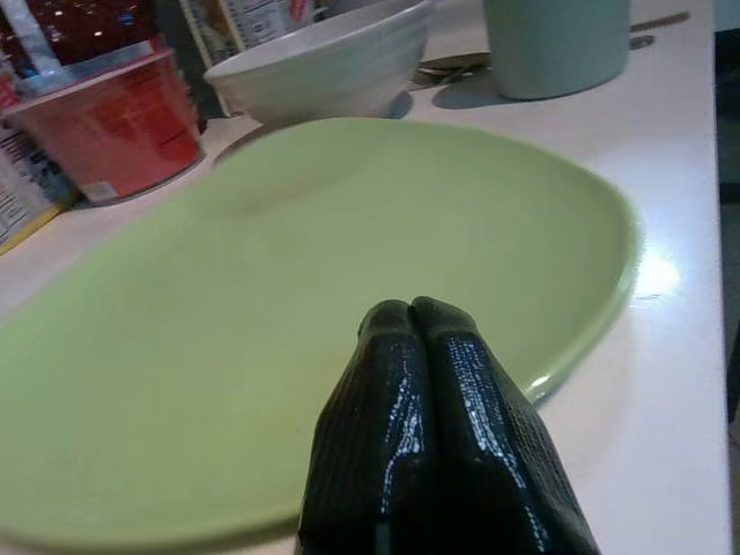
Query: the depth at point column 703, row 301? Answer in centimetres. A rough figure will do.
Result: 13
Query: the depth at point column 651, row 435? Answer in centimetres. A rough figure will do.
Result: 10
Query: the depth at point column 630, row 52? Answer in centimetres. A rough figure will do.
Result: 31
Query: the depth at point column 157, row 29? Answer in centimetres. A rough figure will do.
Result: 46
